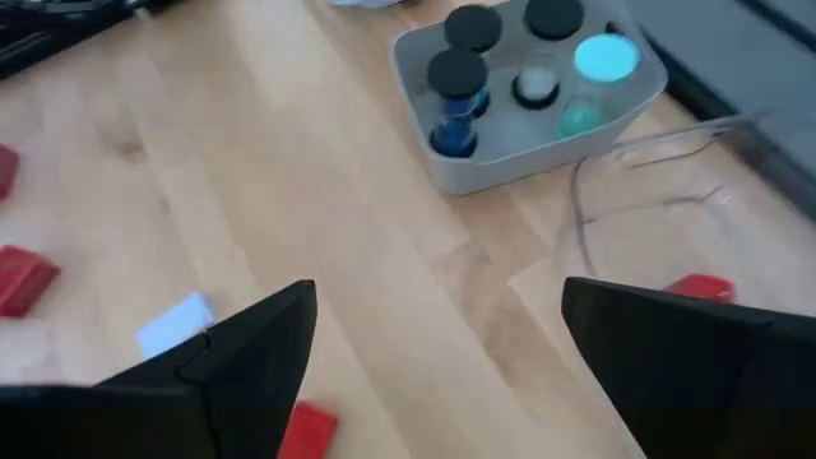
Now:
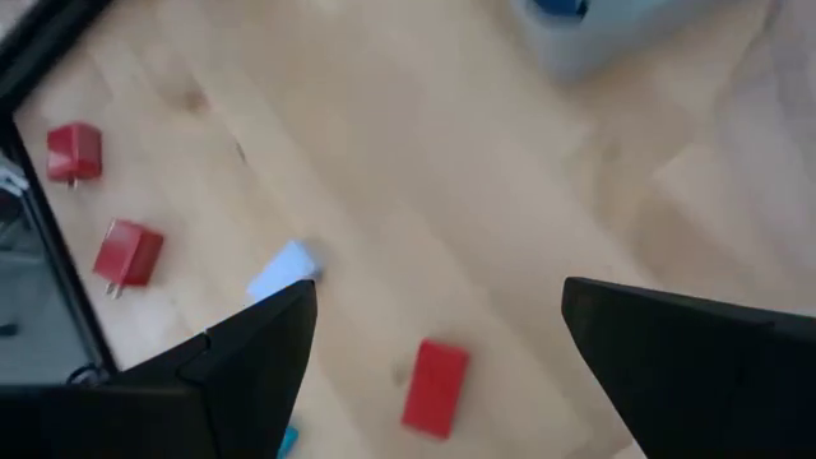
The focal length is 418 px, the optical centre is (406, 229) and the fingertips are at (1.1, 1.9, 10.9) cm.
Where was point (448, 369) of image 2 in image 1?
[319, 430]
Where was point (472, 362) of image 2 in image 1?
[341, 427]
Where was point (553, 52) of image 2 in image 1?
[445, 175]
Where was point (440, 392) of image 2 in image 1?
[307, 451]
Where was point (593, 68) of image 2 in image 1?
[474, 191]
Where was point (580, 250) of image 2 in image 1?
[447, 339]
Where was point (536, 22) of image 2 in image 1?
[434, 151]
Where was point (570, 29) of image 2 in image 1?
[455, 162]
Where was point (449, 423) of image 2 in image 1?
out of view
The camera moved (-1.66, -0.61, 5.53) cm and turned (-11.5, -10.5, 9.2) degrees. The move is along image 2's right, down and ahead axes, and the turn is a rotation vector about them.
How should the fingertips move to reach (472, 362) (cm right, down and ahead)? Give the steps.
Same point in image 1: (341, 427)
Lens distortion: small
Corrected for the turn = (341, 427) rotated by (11.5, 10.5, -9.2) degrees = (443, 333)
Parallax in x = 443 - 472 = -29 px
Pixels from centre = 443 - 406 = 37 px
Depth = (focal length · move right - pixels from centre · move ahead) / parallax = (418 · (-1.66) - 37 · 5.53) / (-29) = (-693.88 - 204.61) / (-29) = -898.49 / (-29) = 31.0 cm
Right of the camera = (x - centre x) · depth / focal length = (472 - 406) · 31.0 / 418 = 4.9 cm
Down from the camera = (y - centre y) · depth / focal length = (362 - 229) · 31.0 / 418 = 9.9 cm
From the fingertips = (right, down, depth) - fingertips = (4.9, 9.9, 31.0) - (1.1, 1.9, 10.9) = (3.8, 8.0, 20.1) cm
Would the fingertips close on that exact spot? no
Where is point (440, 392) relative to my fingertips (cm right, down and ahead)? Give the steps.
Same point in image 1: (307, 451)
Lens distortion: small, but the parallax is too slight for a reliable depth
Depth ≈ 28.9 cm
Right of the camera = (x - centre x) · depth / focal length = (440 - 406) · 28.9 / 418 = 2.4 cm
Down from the camera = (y - centre y) · depth / focal length = (392 - 229) · 28.9 / 418 = 11.3 cm
From the fingertips = (right, down, depth) - fingertips = (2.4, 11.3, 28.9) - (1.1, 1.9, 10.9) = (1.3, 9.4, 18.0) cm
Would the fingertips close on that exact spot? no
